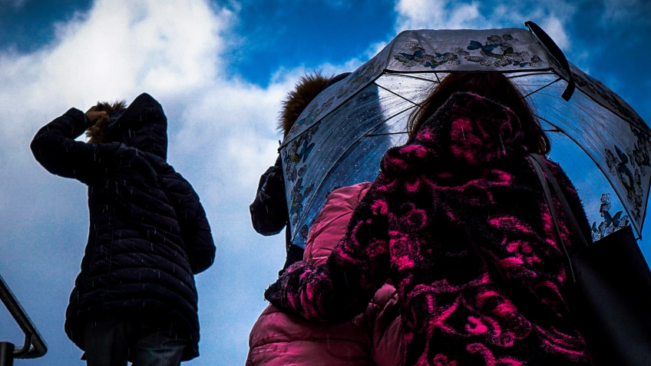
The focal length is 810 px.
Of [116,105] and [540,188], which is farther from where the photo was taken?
[116,105]

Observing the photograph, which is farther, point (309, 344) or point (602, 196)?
point (602, 196)

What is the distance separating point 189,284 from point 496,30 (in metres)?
1.94

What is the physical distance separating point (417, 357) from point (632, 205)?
193 centimetres

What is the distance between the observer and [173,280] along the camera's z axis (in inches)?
152

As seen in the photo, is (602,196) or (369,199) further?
(602,196)

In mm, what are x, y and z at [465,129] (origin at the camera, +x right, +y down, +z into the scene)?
(318, -121, 1842)

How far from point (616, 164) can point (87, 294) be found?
238 cm

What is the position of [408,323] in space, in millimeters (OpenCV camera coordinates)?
(176, 296, 1702)

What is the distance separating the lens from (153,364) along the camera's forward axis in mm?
3630

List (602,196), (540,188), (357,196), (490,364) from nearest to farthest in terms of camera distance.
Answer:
(490,364) → (540,188) → (357,196) → (602,196)

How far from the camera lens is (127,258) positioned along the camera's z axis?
12.6 feet

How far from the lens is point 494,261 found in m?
1.68

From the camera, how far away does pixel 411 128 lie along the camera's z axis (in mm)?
2303

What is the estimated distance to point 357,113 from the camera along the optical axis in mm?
3567

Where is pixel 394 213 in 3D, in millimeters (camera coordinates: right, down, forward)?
(156, 68, 1821)

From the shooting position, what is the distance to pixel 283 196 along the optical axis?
4.08 m

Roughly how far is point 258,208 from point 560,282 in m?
2.50

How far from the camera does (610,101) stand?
310 centimetres

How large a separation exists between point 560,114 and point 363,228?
5.96 ft

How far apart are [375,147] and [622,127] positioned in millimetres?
1032

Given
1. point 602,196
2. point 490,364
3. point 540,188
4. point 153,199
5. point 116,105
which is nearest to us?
point 490,364

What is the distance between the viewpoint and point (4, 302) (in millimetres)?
3694
